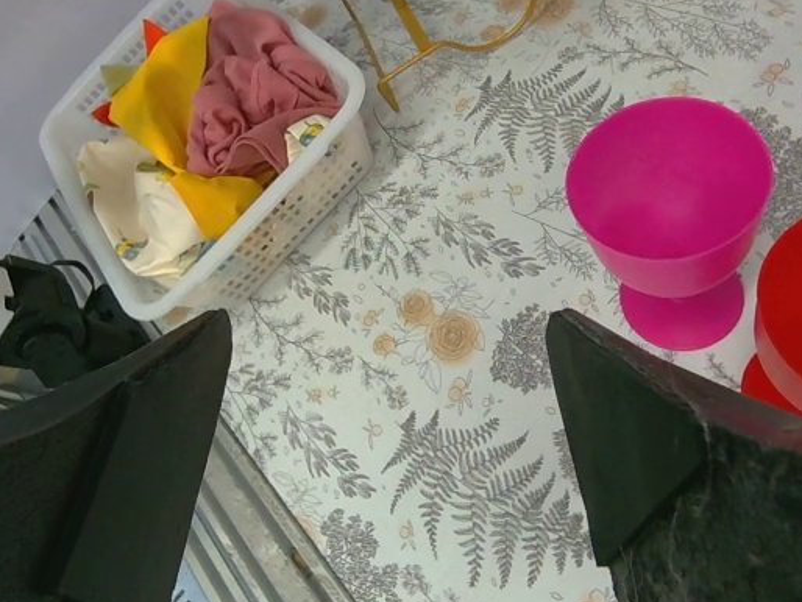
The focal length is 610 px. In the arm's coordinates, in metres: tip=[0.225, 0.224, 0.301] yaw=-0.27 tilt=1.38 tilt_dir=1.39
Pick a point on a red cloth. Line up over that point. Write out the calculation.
Red cloth: at (264, 83)
Where the gripper would land: (598, 468)
Gap right in the picture ≈ -0.201 m
Gap up in the picture ≈ 0.300 m
Picture right, in the arm's axes = (cos(yaw), sin(yaw)) = (cos(-0.27), sin(-0.27)) = (0.964, -0.267)
Picture up, in the arm's axes = (-sin(yaw), cos(yaw)) = (0.267, 0.964)
Move = gap right × picture right + gap up × picture up = -0.201 × (0.964, -0.267) + 0.300 × (0.267, 0.964) = (-0.114, 0.343) m
New position = tip + move = (0.225, 0.224) + (-0.114, 0.343) = (0.111, 0.567) m
Length of the move = √((-0.114)² + 0.343²) = 0.361 m
Lined up before moving (within 0.02 m)? 0.361 ≥ 0.02, so no
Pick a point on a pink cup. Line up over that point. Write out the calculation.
Pink cup: at (673, 177)
Where the gripper would land: (598, 468)
Gap right in the picture ≈ 0.078 m
Gap up in the picture ≈ 0.131 m
Picture right, in the arm's axes = (cos(yaw), sin(yaw)) = (cos(-0.27), sin(-0.27)) = (0.964, -0.267)
Picture up, in the arm's axes = (-sin(yaw), cos(yaw)) = (0.267, 0.964)
Move = gap right × picture right + gap up × picture up = 0.078 × (0.964, -0.267) + 0.131 × (0.267, 0.964) = (0.110, 0.105) m
New position = tip + move = (0.225, 0.224) + (0.110, 0.105) = (0.335, 0.329) m
Length of the move = √(0.110² + 0.105²) = 0.152 m
Lined up before moving (within 0.02 m)? 0.152 ≥ 0.02, so no
